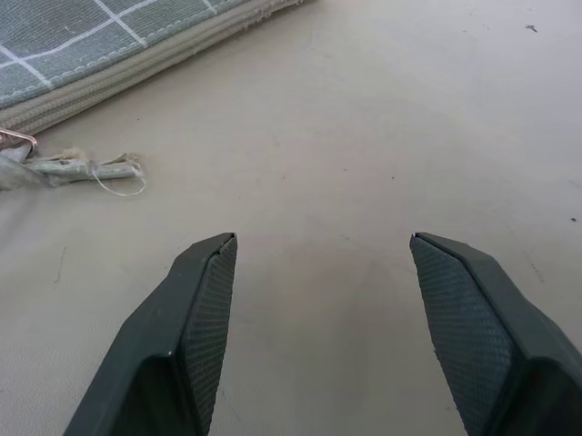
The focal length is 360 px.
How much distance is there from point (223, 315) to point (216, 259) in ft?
0.042

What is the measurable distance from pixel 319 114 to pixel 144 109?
0.241 ft

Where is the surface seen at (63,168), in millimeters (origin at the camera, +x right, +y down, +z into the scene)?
(-78, -18, 121)

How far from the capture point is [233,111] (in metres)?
0.153

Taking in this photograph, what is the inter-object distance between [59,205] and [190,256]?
74mm

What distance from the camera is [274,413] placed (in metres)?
0.077

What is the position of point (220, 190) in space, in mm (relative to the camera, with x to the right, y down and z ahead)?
(-26, -11, 132)

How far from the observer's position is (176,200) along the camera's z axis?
128mm

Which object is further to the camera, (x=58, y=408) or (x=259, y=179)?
(x=259, y=179)

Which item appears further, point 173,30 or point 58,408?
point 173,30

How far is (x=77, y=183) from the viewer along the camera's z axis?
12.9cm

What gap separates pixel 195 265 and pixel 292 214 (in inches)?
2.24

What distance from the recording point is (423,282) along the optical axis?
0.094 metres

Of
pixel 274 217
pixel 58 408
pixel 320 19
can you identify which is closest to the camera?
pixel 58 408

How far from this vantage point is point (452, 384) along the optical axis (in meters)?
0.076

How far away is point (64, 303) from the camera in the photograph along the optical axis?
108 millimetres

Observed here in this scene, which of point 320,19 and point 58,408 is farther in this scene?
point 320,19

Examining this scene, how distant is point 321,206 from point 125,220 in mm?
68

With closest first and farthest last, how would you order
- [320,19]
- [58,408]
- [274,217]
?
[58,408]
[274,217]
[320,19]

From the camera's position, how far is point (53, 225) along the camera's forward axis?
4.75 inches

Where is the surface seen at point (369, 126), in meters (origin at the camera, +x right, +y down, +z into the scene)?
(0.033, -0.040, 0.152)

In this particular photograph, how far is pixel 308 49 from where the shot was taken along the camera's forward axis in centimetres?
17.5

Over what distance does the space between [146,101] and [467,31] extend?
16.7cm
